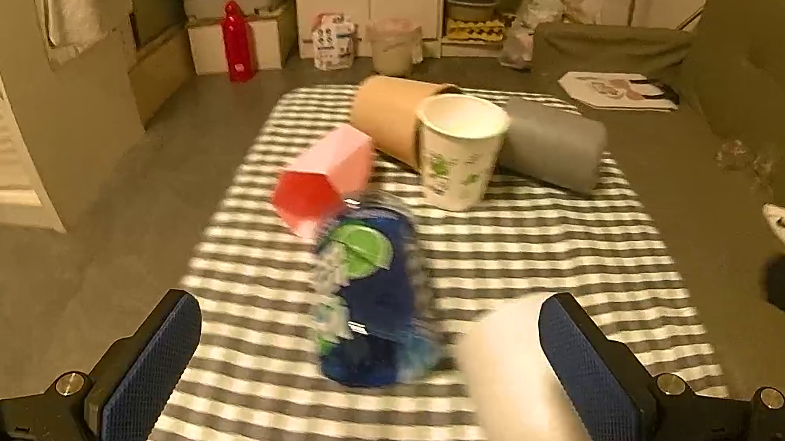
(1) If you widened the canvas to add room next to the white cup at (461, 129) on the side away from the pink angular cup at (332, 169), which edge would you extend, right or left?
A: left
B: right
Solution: B
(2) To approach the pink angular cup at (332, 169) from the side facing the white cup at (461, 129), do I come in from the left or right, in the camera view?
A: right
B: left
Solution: A
